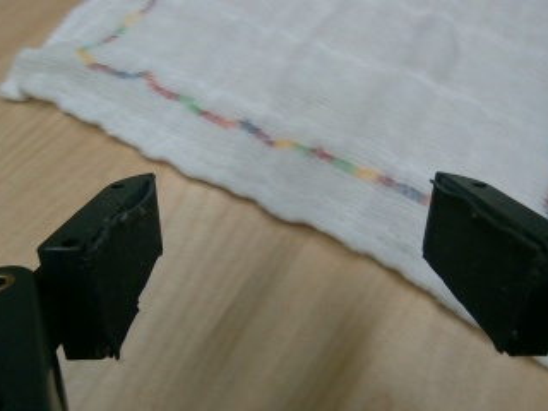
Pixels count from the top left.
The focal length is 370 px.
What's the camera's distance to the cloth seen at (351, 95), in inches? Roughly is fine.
7
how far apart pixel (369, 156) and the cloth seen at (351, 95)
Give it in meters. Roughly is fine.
0.04
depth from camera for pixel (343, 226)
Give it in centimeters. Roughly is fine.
14
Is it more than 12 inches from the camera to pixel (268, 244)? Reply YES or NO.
NO
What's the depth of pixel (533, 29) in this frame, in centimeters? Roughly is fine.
20
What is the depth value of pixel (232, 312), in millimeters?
129
